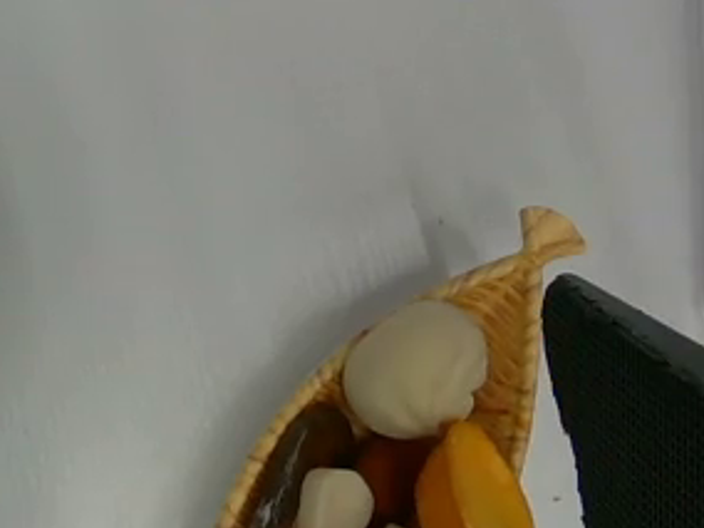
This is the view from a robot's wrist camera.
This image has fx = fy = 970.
The spot at pixel (501,65) appears at a camera distance of 458 millimetres.
Out of the spot at pixel (546,92) and the spot at pixel (645,430), the one further from the camera is the spot at pixel (546,92).
Of the spot at pixel (633,501) and the spot at pixel (291,60), the lower depth value goes to the spot at pixel (633,501).
The image puts the spot at pixel (616,68) at a depth of 477 millimetres.
